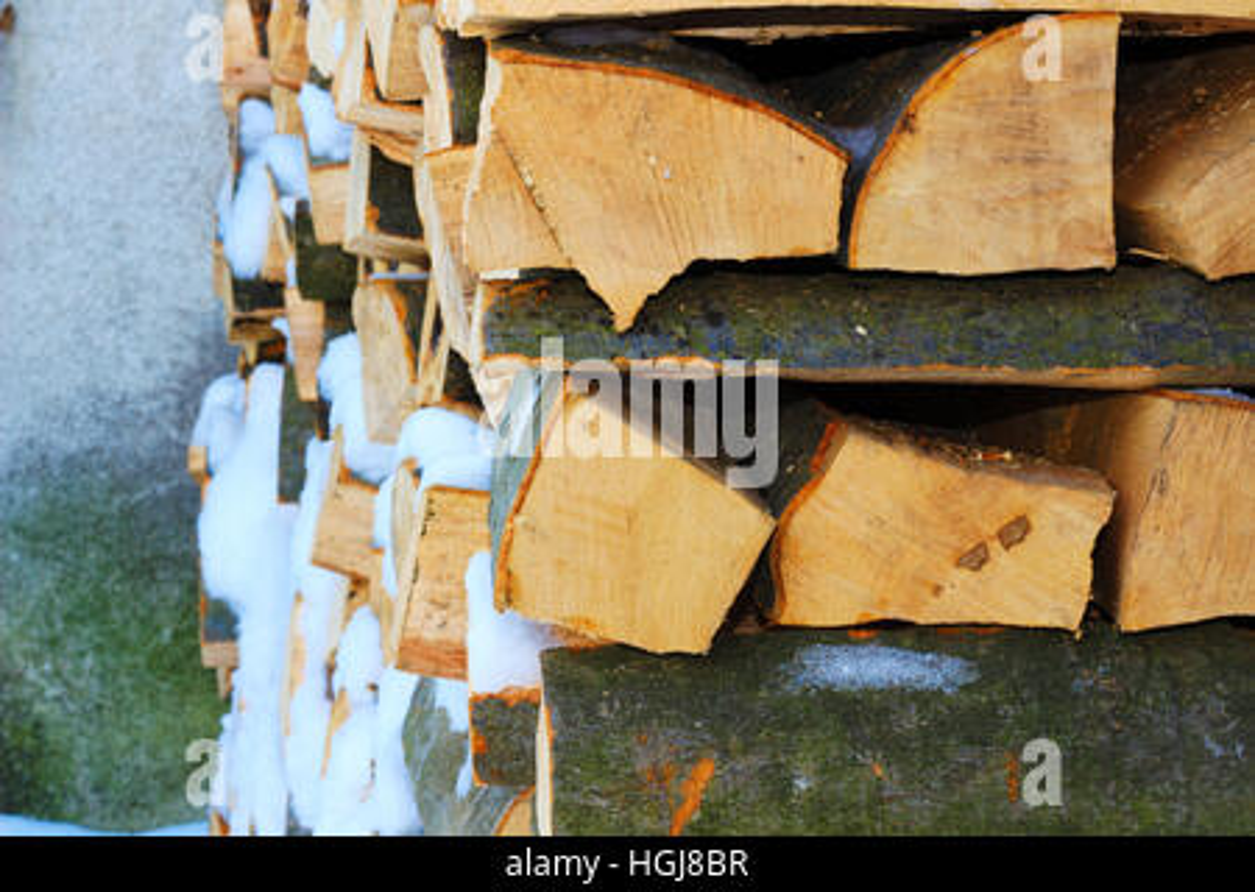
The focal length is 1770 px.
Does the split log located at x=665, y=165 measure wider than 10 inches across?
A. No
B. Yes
A
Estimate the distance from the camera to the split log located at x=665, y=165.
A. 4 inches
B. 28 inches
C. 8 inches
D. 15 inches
B
